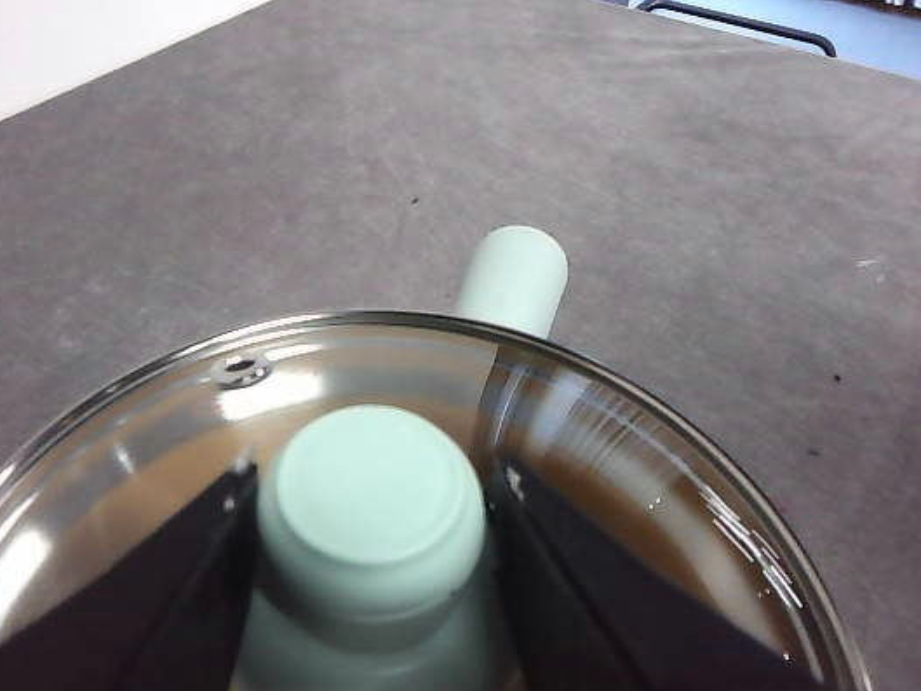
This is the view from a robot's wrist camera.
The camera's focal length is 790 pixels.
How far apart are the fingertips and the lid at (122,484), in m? The fingertips are 0.051 m from the lid at (122,484).
